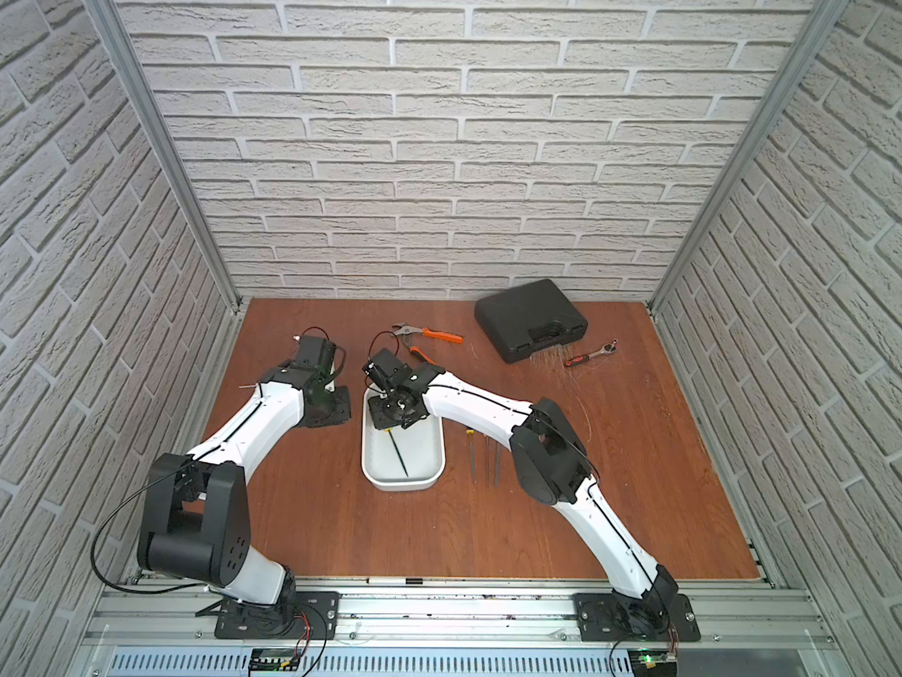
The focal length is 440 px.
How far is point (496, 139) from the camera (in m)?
0.921
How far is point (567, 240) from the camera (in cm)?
112.2
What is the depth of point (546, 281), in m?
1.210
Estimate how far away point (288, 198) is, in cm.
103.1
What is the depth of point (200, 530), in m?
0.443
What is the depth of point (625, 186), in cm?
100.4
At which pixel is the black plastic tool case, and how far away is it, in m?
(520, 321), 1.127 m
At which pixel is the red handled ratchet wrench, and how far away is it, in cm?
(578, 360), 110.0 cm
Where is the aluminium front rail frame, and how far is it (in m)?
(403, 631), 0.763 m
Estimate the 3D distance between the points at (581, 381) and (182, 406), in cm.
94.6
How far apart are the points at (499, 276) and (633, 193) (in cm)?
37.3
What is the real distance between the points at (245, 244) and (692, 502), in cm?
116.6
